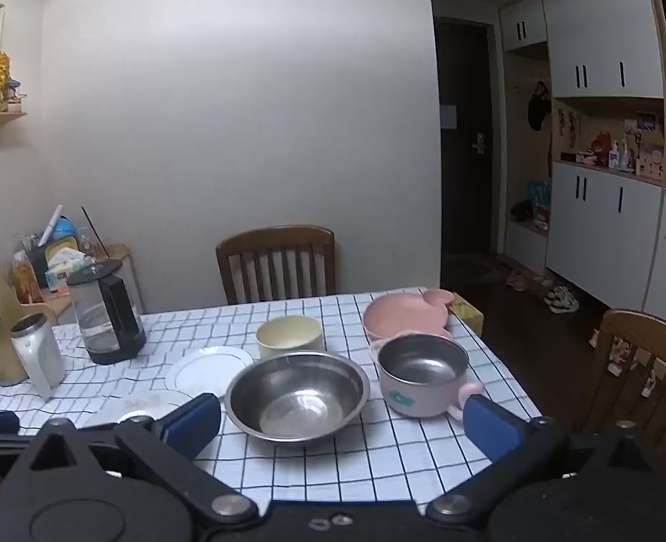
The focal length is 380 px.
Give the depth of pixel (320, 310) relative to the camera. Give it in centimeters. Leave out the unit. 81.4
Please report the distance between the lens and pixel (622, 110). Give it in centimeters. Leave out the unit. 173.6
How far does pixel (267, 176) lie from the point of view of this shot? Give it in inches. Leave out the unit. 55.3
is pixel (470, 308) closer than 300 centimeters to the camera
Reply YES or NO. YES
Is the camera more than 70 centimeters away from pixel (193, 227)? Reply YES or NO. YES
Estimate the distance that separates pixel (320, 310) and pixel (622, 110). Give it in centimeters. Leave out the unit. 241.9
